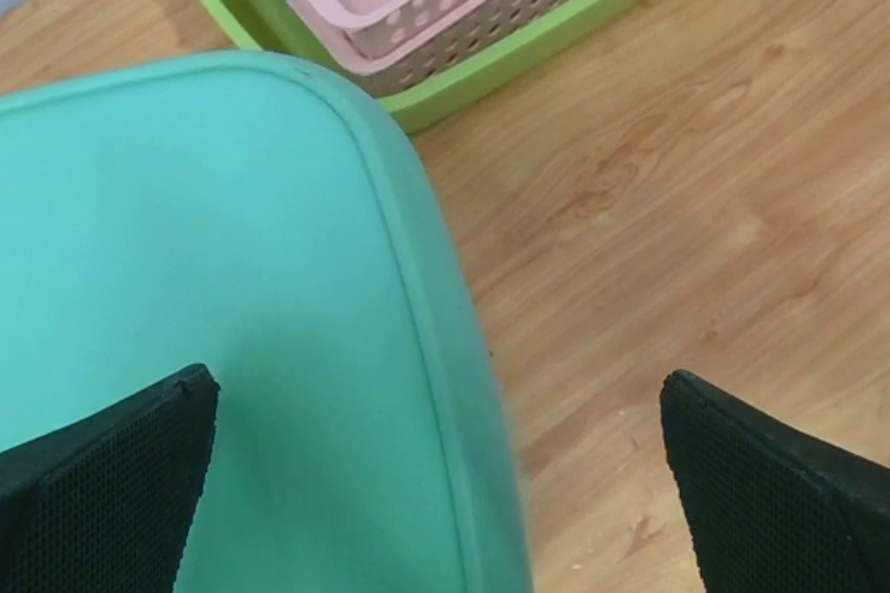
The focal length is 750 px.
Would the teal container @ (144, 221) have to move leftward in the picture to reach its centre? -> No
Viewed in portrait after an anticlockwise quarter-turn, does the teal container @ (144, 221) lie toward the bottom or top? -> Bottom
